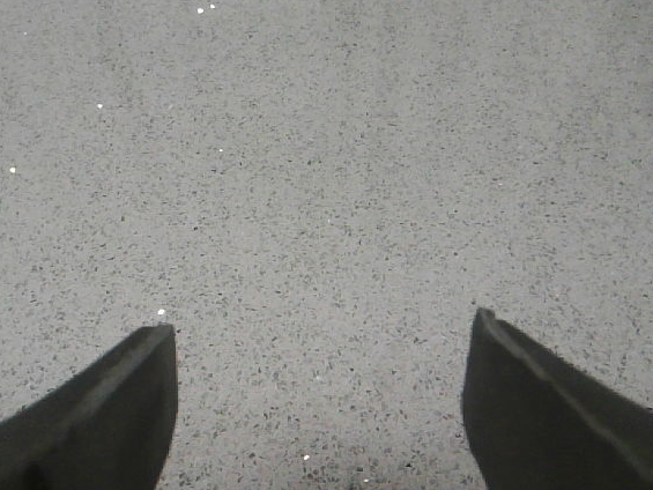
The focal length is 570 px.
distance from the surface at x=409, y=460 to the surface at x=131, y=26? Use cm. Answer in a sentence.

From the surface at x=409, y=460 to the surface at x=131, y=26 it is 40.7 cm.

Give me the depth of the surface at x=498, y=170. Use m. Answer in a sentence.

In this image, the depth of the surface at x=498, y=170 is roughly 0.378 m.

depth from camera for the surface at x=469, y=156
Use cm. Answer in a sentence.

From the viewpoint of this photo, the surface at x=469, y=156 is 38.5 cm away.

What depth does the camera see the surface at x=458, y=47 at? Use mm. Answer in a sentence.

Seen from the camera, the surface at x=458, y=47 lies at a depth of 450 mm.

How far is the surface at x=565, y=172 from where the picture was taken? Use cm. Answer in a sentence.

Measured from the camera, the surface at x=565, y=172 is 37.5 cm away.

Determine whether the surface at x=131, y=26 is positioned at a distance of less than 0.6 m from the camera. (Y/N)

Y

